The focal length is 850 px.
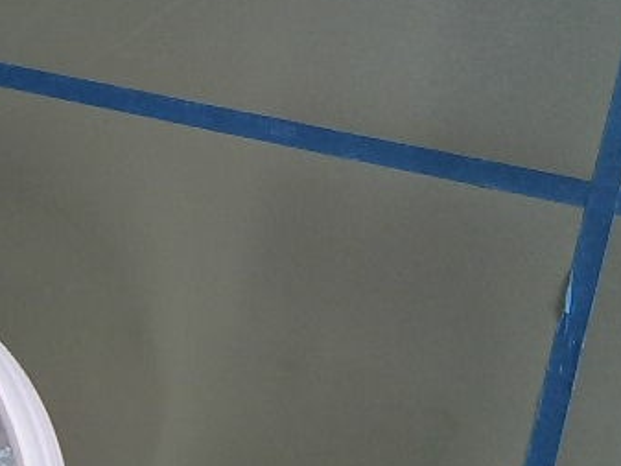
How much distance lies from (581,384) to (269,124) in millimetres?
152

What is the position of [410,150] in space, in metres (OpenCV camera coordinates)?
(0.038, -0.031, 0.330)

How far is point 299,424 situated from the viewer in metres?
0.32

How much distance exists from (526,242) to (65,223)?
0.593 feet

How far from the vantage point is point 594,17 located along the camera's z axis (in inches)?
12.96

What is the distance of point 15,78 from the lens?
0.35 metres

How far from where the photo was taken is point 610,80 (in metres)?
0.33

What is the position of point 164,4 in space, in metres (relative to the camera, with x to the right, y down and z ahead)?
(-0.060, -0.093, 0.352)

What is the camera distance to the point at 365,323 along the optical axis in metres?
0.32

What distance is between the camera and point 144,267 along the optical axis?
0.34 metres

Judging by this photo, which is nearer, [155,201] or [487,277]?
[487,277]

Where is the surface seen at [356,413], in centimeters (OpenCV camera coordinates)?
(1.7, 6.8, 31.7)

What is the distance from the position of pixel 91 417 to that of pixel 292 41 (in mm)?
169

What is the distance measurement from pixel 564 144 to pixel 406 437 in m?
0.12

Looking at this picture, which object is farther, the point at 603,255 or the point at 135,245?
the point at 135,245

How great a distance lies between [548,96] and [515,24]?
3.1 centimetres

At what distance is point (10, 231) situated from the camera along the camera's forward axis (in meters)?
0.34

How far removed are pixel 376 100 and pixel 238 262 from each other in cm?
8.2

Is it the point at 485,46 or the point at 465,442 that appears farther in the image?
the point at 485,46

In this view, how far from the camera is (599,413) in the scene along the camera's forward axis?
0.31m

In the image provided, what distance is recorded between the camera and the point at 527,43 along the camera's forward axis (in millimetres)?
331
